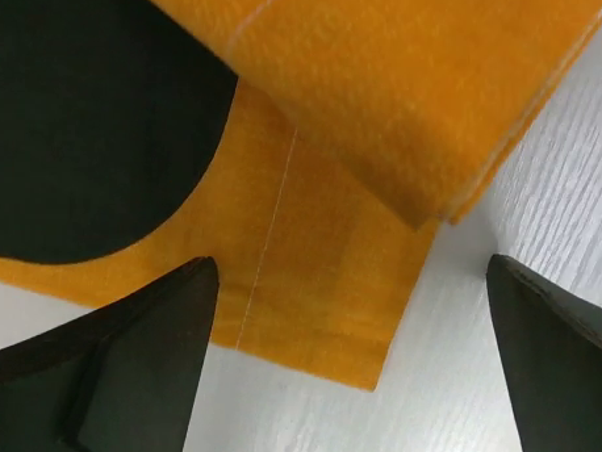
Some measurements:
What's the depth of the spot at x=509, y=8 in this frame in cm? Answer in a sentence.
The camera depth at the spot at x=509, y=8 is 10.0 cm.
Distance between the spot at x=509, y=8 and the spot at x=358, y=288 please
Answer in cm. Answer in a sentence.
The direct distance between the spot at x=509, y=8 and the spot at x=358, y=288 works out to 8.6 cm.
Work out how far the spot at x=19, y=200 is from the camera's viewpoint. Answer in cm. Answer in a sentence.
From the viewpoint of this photo, the spot at x=19, y=200 is 16.1 cm away.
Please give distance of the spot at x=19, y=200 from the spot at x=171, y=113. Answer in cm. Answer in a sentence.
The spot at x=171, y=113 lies at a distance from the spot at x=19, y=200 of about 5.8 cm.
